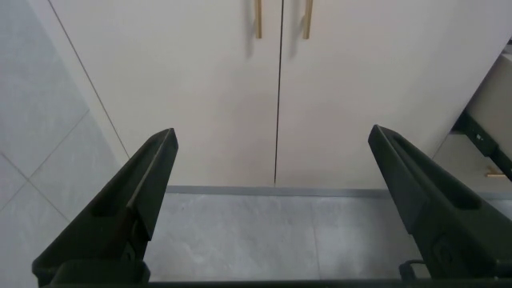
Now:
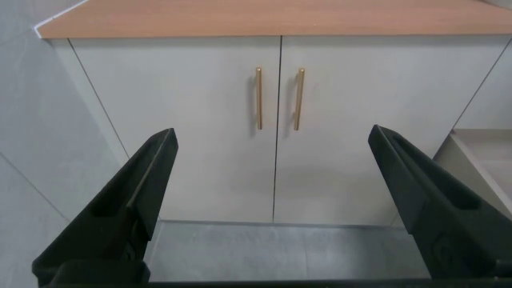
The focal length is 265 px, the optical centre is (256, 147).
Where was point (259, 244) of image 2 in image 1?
[259, 215]
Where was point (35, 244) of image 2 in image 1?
out of view
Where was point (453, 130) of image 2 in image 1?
[508, 43]
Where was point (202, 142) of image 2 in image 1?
[186, 66]
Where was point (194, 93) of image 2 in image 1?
out of view
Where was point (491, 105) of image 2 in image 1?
out of view
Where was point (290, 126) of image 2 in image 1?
[298, 38]
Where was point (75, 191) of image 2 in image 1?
[18, 117]
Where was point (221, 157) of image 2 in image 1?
[211, 90]
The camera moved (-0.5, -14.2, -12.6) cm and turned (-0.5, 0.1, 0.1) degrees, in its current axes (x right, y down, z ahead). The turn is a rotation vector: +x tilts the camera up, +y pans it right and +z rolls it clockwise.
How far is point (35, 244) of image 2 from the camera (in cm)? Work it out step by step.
Match in image 1: out of view, so can't triangulate
Depth by eye ≈ 44.9 cm
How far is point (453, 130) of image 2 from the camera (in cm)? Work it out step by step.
Match in image 1: (508, 43)
Lens distortion: small
Corrected for the turn = (508, 43) rotated by (0.5, -0.1, -0.1) degrees = (508, 40)
Shift in y = 40 − 130 = -90 px
Pixels from centre = 40 − 147 = -107 px
Depth = (focal length × move down − pixels from centre × move ahead) ÷ shift = (265 × (-14.2) − (-107) × (-12.6)) ÷ (-90) = (-3763 − 1348.2) ÷ (-90) = -5111.2 ÷ (-90) = 56.8 cm
